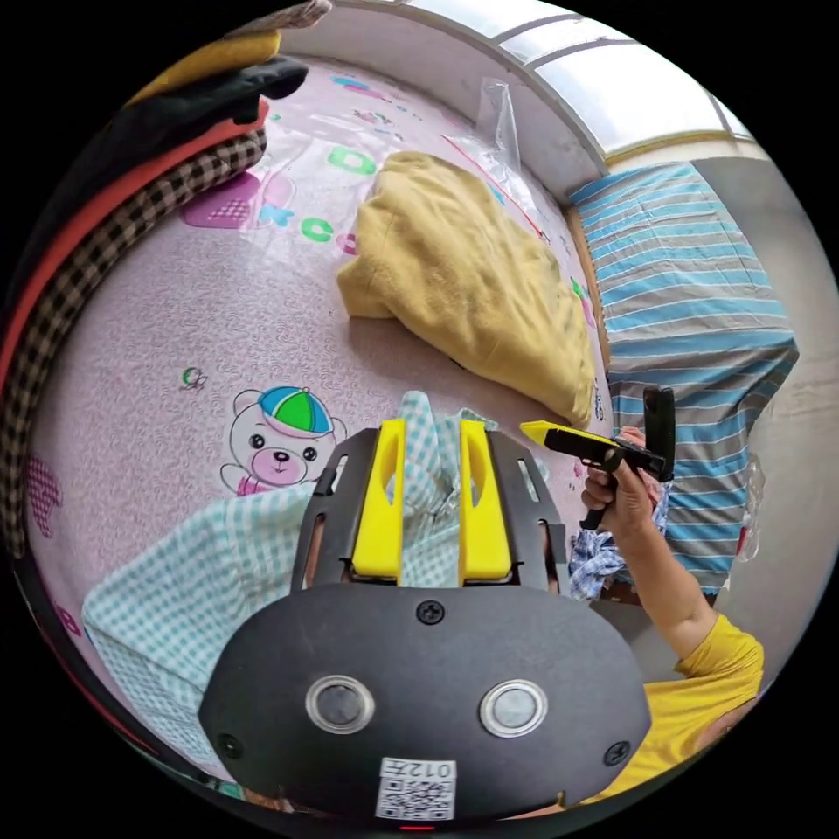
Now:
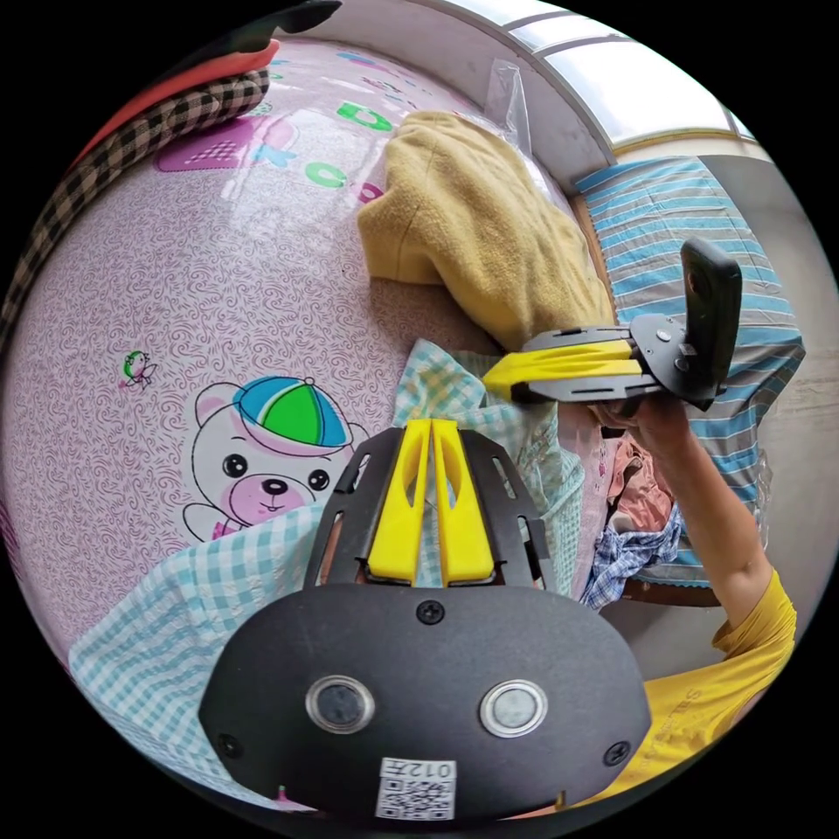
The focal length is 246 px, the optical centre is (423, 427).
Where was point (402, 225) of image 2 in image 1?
[364, 284]
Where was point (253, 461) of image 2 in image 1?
[269, 439]
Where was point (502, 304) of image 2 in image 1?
[445, 332]
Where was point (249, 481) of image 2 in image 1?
[265, 451]
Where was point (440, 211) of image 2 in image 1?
[391, 271]
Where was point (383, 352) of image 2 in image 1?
[357, 370]
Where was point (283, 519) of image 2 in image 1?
[285, 473]
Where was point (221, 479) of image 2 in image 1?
[248, 449]
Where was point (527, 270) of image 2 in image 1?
[468, 302]
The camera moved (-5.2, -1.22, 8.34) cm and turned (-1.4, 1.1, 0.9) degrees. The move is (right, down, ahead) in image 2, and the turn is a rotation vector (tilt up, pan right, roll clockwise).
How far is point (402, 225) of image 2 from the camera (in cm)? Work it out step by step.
Same point in image 1: (364, 284)
Lens distortion: too large to triangulate
Depth ≈ 13.6 cm
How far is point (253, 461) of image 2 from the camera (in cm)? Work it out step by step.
Same point in image 1: (269, 439)
Lens distortion: too large to triangulate
Depth ≈ 13.1 cm
